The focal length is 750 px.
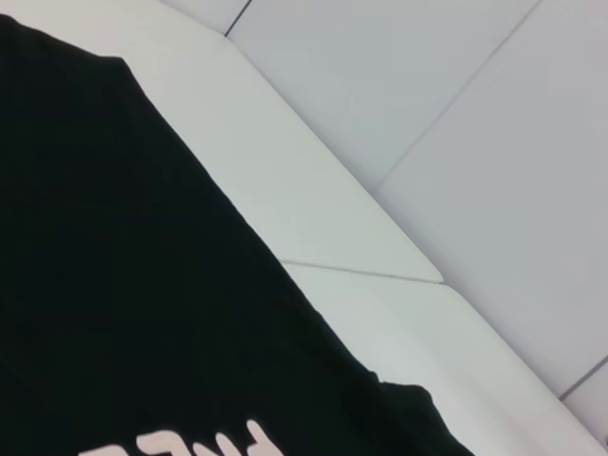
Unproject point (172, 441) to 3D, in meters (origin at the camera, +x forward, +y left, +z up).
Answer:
(0.399, 0.070, -0.114)

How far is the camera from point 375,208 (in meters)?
1.058

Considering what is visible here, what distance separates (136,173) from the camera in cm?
61.5

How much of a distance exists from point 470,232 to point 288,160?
26.4 centimetres

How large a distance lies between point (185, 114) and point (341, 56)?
0.383 metres

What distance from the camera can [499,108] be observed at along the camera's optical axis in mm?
1000

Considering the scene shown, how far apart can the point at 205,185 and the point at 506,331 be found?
0.487m

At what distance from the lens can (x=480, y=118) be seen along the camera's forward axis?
101.4 cm

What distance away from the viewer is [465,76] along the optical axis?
3.370ft

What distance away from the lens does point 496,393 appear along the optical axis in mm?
806

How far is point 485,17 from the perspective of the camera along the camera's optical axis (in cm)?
101.4

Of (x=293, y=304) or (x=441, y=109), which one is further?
(x=441, y=109)

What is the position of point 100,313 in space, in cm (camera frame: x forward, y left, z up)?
(44.0, 12.0, -5.1)

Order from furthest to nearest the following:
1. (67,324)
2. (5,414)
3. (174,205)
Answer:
(174,205) → (67,324) → (5,414)

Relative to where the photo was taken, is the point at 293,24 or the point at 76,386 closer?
the point at 76,386

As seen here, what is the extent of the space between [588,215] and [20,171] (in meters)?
0.689

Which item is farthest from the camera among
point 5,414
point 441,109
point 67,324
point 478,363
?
point 441,109

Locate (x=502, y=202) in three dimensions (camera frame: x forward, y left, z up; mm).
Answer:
(995, -256, 33)

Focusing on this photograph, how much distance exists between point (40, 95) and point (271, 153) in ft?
1.192

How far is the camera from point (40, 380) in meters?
0.366

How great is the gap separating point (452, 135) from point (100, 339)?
2.341ft

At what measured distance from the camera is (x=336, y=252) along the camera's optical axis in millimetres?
809

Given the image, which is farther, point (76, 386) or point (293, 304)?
point (293, 304)
